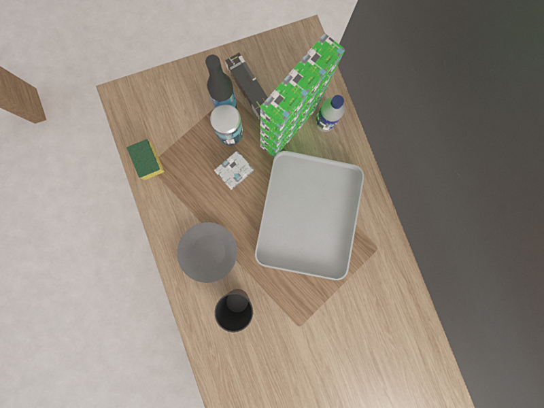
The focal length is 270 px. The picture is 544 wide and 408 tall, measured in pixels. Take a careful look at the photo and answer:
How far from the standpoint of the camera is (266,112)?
20.65 inches

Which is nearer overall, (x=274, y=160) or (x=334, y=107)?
(x=334, y=107)

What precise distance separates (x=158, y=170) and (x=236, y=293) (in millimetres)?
382

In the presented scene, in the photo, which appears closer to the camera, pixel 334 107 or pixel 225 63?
pixel 334 107

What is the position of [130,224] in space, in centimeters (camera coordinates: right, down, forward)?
(-77.8, 11.0, 150.2)

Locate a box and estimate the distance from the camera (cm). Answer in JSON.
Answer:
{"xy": [246, 82], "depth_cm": 75.7}

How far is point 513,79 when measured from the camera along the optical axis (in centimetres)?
49.4

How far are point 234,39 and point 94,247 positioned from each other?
4.659 ft

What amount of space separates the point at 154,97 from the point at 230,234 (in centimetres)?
44.7

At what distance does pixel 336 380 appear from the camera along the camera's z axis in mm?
739

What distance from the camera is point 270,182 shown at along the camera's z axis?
0.742m

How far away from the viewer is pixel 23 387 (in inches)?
55.65

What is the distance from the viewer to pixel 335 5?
5.430ft

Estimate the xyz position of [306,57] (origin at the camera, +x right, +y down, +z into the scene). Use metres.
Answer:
(0.066, -0.283, 0.529)

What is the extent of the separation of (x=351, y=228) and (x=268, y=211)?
235mm

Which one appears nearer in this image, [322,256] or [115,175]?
[322,256]

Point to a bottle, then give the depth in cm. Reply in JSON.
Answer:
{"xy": [219, 83], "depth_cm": 61.1}

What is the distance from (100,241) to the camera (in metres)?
1.488

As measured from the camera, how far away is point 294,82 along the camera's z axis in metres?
0.524

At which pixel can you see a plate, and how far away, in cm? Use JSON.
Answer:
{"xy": [207, 252], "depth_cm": 74.8}

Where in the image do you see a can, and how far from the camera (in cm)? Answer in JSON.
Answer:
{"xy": [227, 124], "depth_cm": 67.1}
